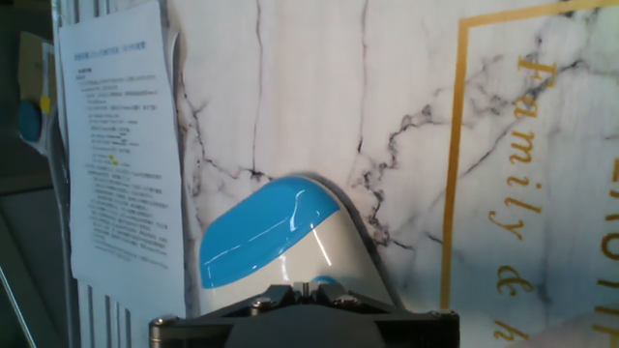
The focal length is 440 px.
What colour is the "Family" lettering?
The lettering is gold.
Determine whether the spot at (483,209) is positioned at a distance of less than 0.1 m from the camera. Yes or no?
No
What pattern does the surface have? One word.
Marble
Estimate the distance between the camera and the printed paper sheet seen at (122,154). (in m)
0.444 m.
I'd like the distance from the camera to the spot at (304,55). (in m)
Roughly 0.299 m.
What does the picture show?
A gripper is over a rounded two-tone object on a patterned surface, with a printed sheet on the left and decorative lettering on the right.
